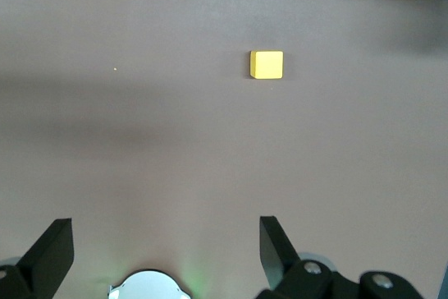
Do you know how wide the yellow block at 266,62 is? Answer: ~5.8 cm
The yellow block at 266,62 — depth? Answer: ~58.5 cm
